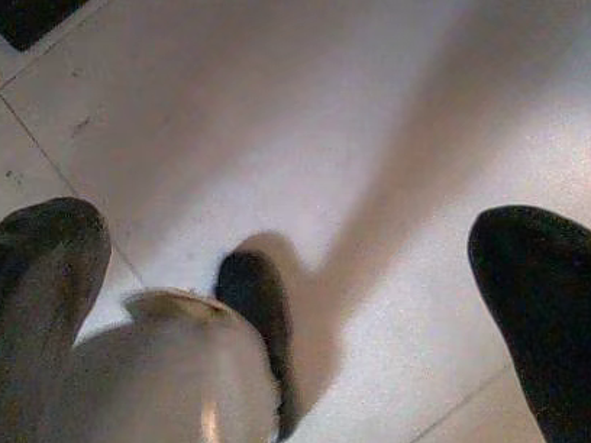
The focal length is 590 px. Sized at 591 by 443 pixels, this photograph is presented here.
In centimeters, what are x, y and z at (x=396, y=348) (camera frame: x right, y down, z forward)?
(11.1, 14.0, 68.2)

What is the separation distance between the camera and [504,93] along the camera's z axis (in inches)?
26.16

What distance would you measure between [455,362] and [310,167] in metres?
0.272

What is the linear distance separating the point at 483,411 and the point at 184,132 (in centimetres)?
45.5

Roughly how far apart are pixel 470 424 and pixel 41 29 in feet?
2.134

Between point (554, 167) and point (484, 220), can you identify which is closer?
point (484, 220)

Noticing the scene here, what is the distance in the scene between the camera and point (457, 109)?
659 mm

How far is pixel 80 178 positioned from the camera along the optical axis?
64.4 cm

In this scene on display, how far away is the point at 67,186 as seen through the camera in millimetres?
644

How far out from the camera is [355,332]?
0.675m

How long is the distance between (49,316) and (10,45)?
65.2 centimetres

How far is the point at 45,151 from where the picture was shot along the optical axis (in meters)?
0.639

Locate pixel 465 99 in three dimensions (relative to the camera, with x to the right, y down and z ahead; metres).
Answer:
(0.189, -0.137, 0.660)

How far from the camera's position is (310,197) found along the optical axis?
66.5 centimetres

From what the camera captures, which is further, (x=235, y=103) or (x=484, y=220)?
(x=235, y=103)

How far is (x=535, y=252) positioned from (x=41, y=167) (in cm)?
64.2

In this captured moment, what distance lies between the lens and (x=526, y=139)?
0.678m

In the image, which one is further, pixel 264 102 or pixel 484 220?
pixel 264 102

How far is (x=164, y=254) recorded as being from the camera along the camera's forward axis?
0.657 metres

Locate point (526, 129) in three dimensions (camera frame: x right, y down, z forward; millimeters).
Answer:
(260, -105, 677)

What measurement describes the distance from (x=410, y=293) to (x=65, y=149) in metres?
0.420
